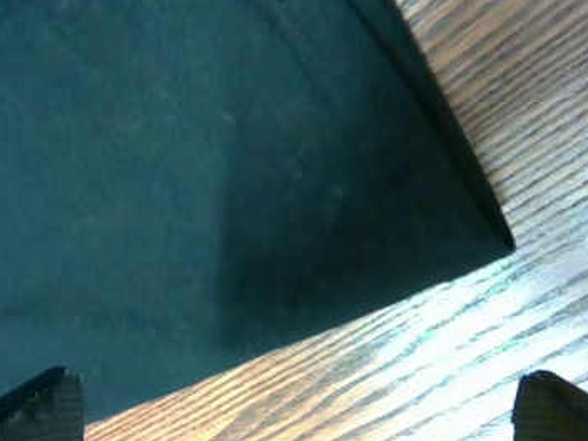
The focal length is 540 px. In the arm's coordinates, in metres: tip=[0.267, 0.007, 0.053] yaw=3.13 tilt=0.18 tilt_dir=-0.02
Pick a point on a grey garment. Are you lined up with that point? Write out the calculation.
Grey garment: pixel (122, 166)
Spot straight below the gripper: (338, 234)
Offset right in the image ≈ -0.062 m
Offset up in the image ≈ 0.014 m
Image right, in the arm's axes = (cos(yaw), sin(yaw)) = (cos(3.13), sin(3.13)) = (-1.000, 0.012)
Image up, in the arm's axes = (-sin(yaw), cos(yaw)) = (-0.012, -1.000)
Move = offset right · image right + offset up · image up = -0.062 · (-1.000, 0.012) + 0.014 · (-0.012, -1.000) = (0.062, -0.015) m
Goal = tip + move = (0.267, 0.007) + (0.062, -0.015) = (0.329, -0.008) m
Distance to move = √(0.062² + (-0.015)²) = 0.064 m
Lined up (within 0.02 m)? 0.064 ≥ 0.02, so no
